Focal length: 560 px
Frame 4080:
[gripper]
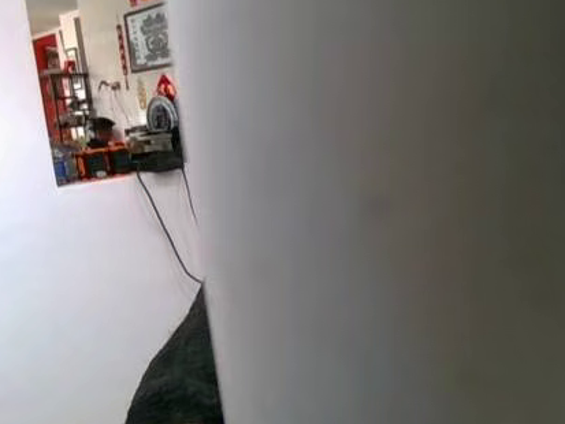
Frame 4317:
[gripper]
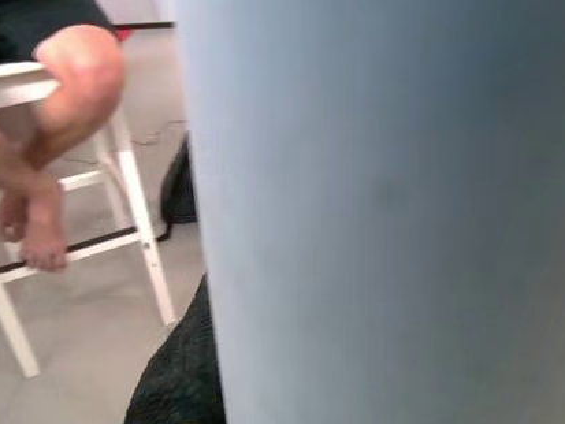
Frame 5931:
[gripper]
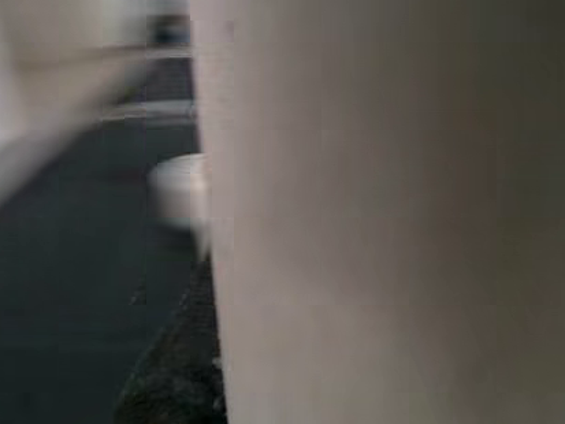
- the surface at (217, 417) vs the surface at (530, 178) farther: The surface at (217, 417).
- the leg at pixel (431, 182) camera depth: 1.8 inches.
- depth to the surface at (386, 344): 2.0 inches.
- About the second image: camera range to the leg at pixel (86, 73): 37.0 inches.
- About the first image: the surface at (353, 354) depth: 2.2 inches.
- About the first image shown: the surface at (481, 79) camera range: 1.7 inches.
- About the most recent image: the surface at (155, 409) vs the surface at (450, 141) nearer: The surface at (450, 141).
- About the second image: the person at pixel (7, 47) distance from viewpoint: 38.9 inches.
